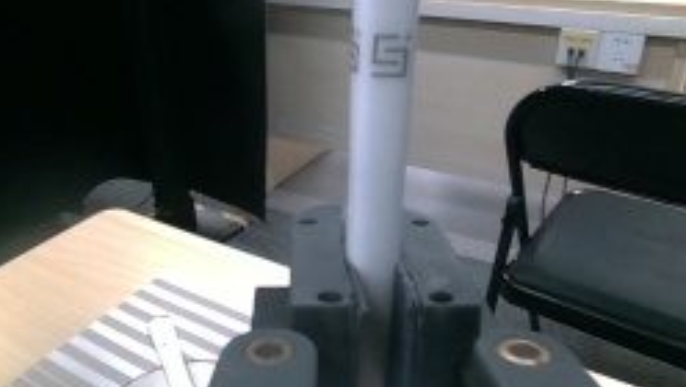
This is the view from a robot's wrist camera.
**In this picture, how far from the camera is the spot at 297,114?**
189.0 cm

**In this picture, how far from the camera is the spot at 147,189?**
190.8 cm

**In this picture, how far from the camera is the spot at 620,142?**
81.5 cm

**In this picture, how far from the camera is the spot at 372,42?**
7.4 cm

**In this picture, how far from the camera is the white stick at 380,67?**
7.5 cm

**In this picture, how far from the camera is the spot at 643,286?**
95.0 cm

